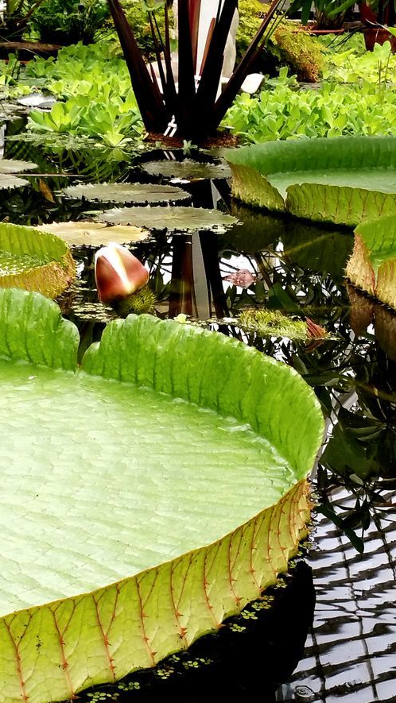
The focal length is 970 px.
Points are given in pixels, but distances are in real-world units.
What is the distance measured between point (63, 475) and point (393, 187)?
2.14 meters

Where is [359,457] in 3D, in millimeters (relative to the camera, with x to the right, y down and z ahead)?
(227, 149, 1363)

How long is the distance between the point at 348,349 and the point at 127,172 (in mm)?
1871

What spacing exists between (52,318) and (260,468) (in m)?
0.43

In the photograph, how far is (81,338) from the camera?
1.82m

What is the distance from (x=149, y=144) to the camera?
420cm

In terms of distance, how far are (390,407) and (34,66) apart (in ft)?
18.9

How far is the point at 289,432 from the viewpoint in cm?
116

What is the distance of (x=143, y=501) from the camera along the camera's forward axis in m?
1.06

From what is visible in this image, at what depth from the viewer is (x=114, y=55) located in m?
7.19

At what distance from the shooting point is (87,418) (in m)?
1.26

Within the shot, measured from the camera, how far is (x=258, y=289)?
2.17 m

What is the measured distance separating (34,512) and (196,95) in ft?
11.4

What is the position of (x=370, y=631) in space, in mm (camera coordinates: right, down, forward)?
(173, 280, 961)

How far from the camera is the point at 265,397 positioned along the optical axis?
121 centimetres

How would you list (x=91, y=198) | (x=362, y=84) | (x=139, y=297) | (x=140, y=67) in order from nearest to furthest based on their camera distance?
(x=139, y=297)
(x=91, y=198)
(x=140, y=67)
(x=362, y=84)

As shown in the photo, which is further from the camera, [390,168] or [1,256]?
[390,168]

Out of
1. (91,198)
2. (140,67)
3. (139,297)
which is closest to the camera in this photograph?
(139,297)

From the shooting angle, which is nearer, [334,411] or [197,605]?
[197,605]

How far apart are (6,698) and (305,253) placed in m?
1.85

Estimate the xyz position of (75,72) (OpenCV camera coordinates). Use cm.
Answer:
(-75, -171, 597)

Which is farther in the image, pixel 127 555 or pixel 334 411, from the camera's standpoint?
pixel 334 411

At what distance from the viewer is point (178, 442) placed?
1.20m
